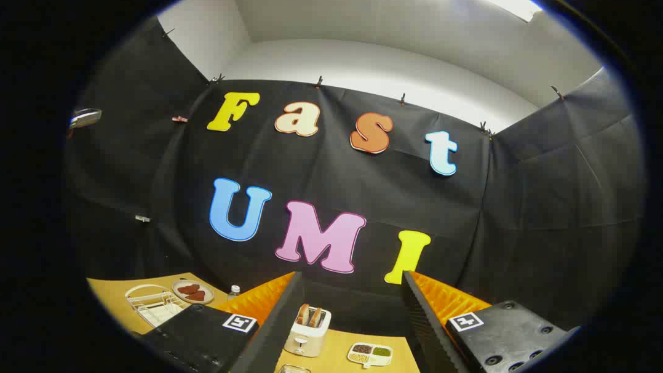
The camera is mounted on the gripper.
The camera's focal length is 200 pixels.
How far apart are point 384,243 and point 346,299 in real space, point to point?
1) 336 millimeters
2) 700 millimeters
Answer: 1) 336 millimeters
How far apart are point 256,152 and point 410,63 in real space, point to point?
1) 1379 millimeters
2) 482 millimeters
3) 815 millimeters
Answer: 1) 1379 millimeters
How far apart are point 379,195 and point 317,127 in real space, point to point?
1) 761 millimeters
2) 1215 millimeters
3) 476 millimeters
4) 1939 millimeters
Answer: 3) 476 millimeters
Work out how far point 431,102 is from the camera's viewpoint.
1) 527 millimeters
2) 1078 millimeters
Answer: 2) 1078 millimeters
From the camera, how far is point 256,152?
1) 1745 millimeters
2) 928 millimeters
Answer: 2) 928 millimeters
